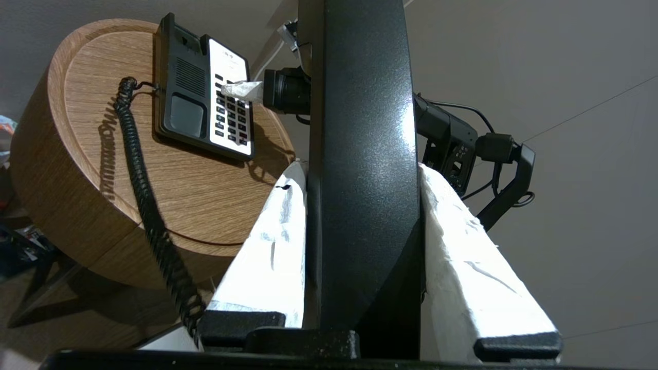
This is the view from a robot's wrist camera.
How far is the phone handset at (359, 169) from me, looking through this camera?
=> It's roughly 0.103 meters from the lens.
How far is the spot at (120, 324) from me, looking through this camera?
=> It's roughly 0.847 meters from the lens.
How far is the spot at (329, 115) from me, looking through this camera?
=> It's roughly 0.107 meters from the lens.
